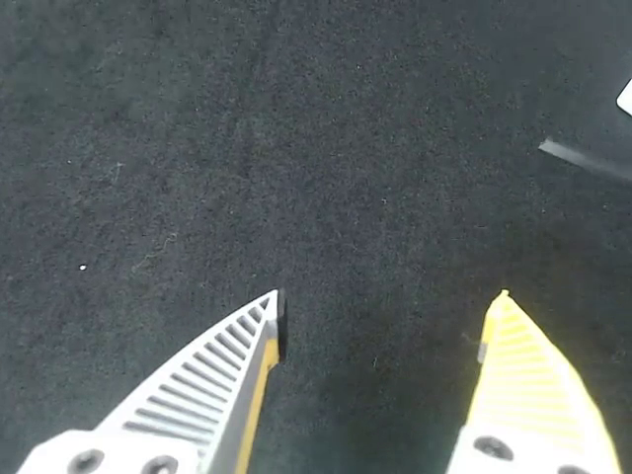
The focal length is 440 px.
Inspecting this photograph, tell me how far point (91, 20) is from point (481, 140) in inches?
9.59

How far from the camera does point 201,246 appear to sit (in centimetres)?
21.4

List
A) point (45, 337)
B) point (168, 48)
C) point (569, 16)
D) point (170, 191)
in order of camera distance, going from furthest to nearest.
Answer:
1. point (569, 16)
2. point (168, 48)
3. point (170, 191)
4. point (45, 337)

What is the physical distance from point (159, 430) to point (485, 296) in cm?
16.9

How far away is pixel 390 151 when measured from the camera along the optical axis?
24.5 centimetres

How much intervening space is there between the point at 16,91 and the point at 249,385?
23.7 cm

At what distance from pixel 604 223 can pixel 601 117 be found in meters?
0.07

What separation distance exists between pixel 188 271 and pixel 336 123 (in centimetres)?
11.5

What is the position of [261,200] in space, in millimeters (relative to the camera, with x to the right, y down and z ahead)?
(-27, -18, 227)

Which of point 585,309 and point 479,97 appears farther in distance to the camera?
point 479,97

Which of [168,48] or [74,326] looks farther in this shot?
[168,48]

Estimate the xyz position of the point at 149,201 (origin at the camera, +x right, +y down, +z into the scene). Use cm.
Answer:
(-8.2, -1.7, 22.3)

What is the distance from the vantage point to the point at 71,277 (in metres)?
0.20

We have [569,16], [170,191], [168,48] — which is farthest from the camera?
[569,16]

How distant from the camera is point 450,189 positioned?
0.779 feet

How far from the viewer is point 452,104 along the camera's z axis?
26.4 centimetres

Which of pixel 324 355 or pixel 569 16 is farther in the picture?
pixel 569 16

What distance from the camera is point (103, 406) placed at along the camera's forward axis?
18.2 centimetres

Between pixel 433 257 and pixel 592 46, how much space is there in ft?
0.65

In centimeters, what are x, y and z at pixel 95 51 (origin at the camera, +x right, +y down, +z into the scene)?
(-12.8, -10.8, 26.2)

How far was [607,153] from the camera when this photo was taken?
0.25 meters

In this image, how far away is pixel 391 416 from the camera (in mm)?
187

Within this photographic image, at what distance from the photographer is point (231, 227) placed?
0.721 feet
